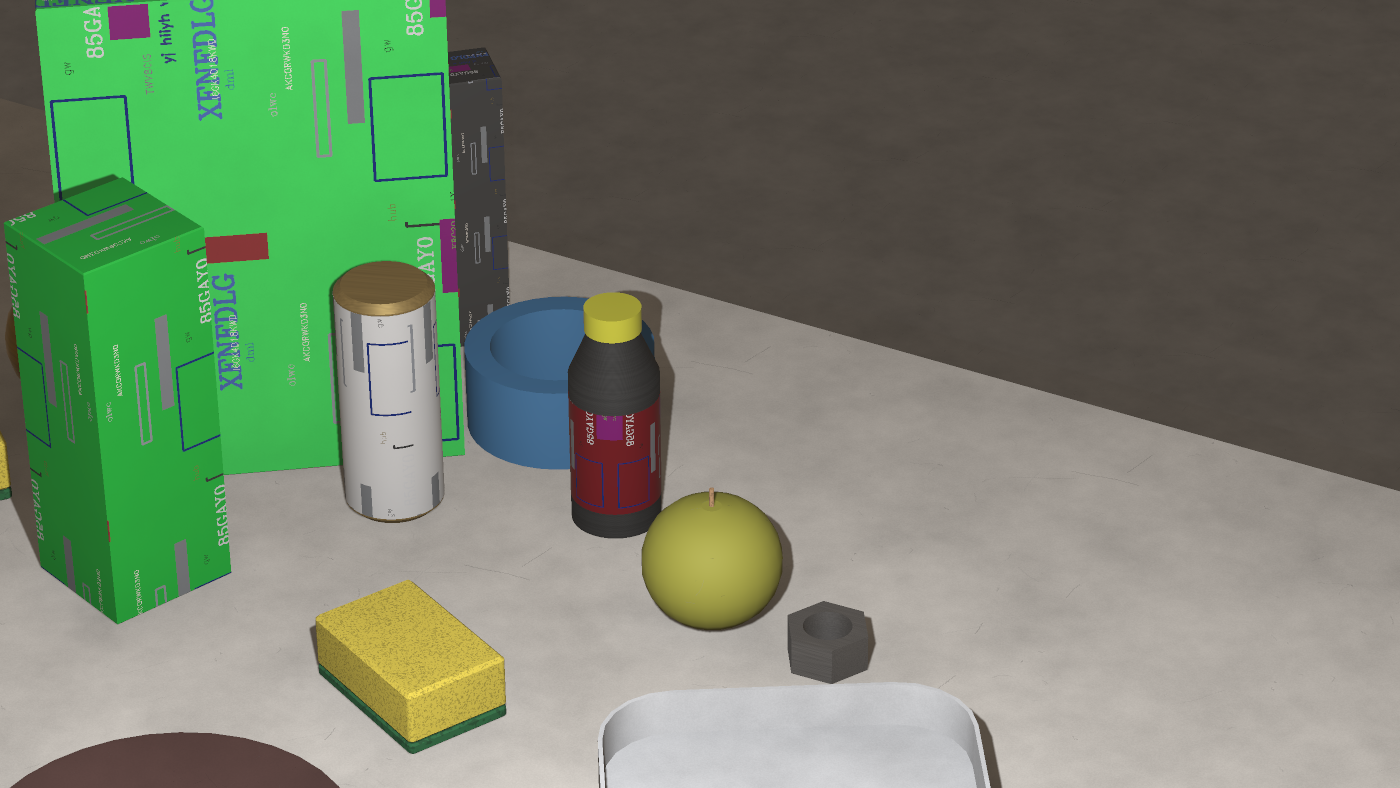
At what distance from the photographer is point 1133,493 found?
7.207ft

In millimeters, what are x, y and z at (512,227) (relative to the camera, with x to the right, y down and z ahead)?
(-184, -163, 4032)

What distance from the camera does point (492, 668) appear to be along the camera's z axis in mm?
2007

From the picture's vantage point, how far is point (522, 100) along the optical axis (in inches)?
167.87

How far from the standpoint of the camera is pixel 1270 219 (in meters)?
4.036

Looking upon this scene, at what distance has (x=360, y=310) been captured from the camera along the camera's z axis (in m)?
2.108

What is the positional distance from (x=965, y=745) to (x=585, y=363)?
0.293 meters

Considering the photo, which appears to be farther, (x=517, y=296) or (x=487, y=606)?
(x=517, y=296)

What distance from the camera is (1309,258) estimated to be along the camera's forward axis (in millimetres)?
3969

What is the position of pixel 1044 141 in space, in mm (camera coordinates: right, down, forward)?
(350, -257, 4179)

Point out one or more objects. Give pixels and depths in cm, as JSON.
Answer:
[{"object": "sponge", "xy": [411, 666], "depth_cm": 200.2}, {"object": "nut", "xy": [827, 642], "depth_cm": 204.4}]

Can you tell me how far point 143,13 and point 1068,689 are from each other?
0.575 metres

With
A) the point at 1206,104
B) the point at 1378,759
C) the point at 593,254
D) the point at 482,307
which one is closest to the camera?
the point at 1378,759

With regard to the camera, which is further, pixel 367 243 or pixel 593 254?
pixel 593 254

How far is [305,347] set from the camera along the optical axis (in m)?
2.183

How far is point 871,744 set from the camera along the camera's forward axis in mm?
2000

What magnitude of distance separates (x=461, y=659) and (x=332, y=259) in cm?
26.2

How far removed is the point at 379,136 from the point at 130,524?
239 millimetres
